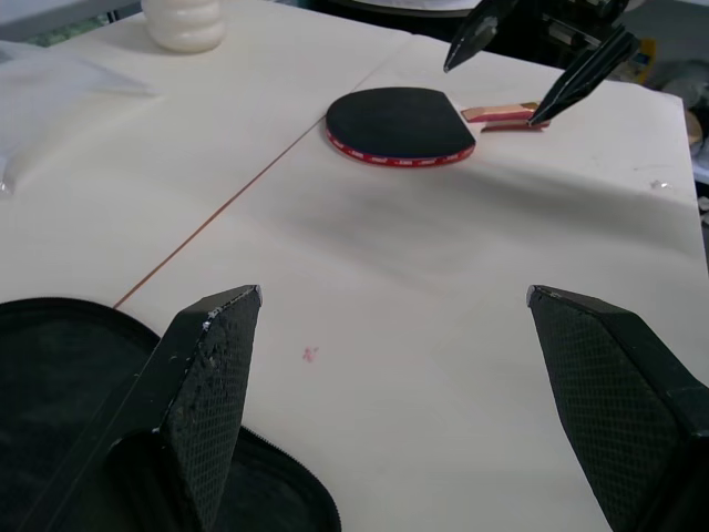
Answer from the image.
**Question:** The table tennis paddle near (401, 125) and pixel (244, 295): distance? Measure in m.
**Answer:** ~0.396 m

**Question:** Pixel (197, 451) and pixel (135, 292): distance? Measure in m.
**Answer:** ~0.268 m

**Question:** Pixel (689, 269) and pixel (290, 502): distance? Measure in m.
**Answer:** ~0.354 m

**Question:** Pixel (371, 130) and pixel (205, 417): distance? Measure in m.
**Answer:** ~0.412 m

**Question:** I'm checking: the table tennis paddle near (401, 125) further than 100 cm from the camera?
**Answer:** No

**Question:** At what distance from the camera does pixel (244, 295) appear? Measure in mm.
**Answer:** About 94 mm from the camera.

